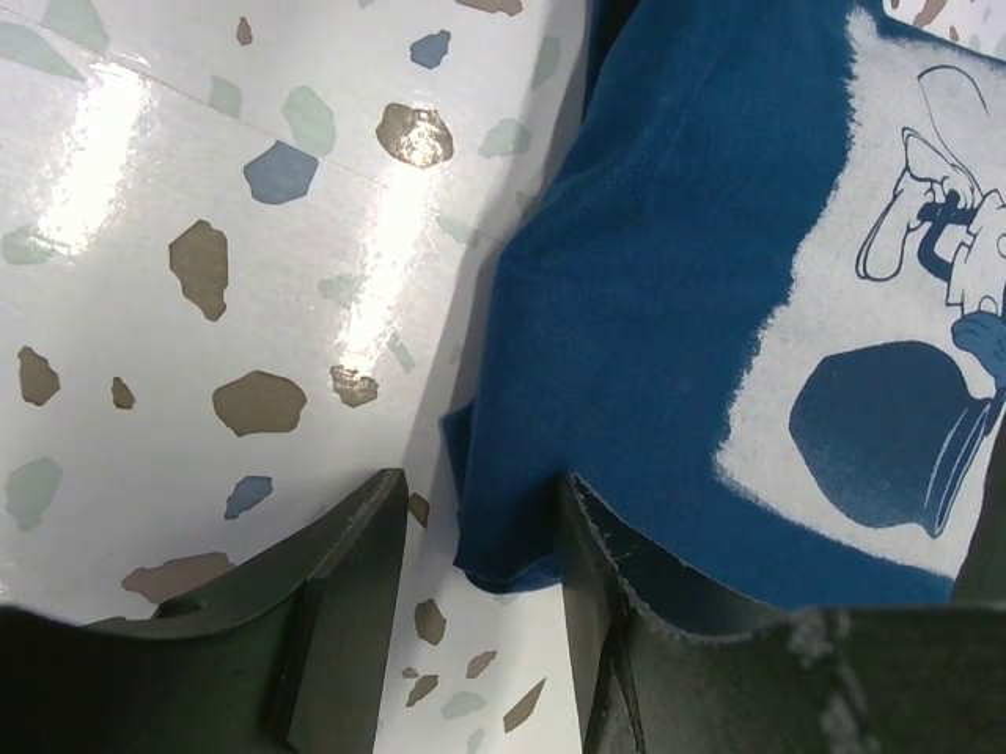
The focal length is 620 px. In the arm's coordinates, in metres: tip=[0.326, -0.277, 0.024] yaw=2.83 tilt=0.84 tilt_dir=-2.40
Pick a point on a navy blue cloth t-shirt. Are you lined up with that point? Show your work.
Navy blue cloth t-shirt: pixel (745, 330)
Spot straight below the gripper: (479, 483)
Offset right in the picture ≈ 0.074 m
Offset up in the picture ≈ 0.035 m
Picture right, in the arm's axes = (cos(yaw), sin(yaw)) = (cos(2.83), sin(2.83)) = (-0.952, 0.307)
Picture up, in the arm's axes = (-sin(yaw), cos(yaw)) = (-0.307, -0.952)
Move = offset right * picture right + offset up * picture up = 0.074 * (-0.952, 0.307) + 0.035 * (-0.307, -0.952) = (-0.081, -0.011) m
Goal = tip + move = (0.326, -0.277) + (-0.081, -0.011) = (0.245, -0.288) m
Distance to move = sqrt((-0.081)^2 + (-0.011)^2) = 0.082 m
Lined up (within 0.02 m)? 0.082 >= 0.02, so no
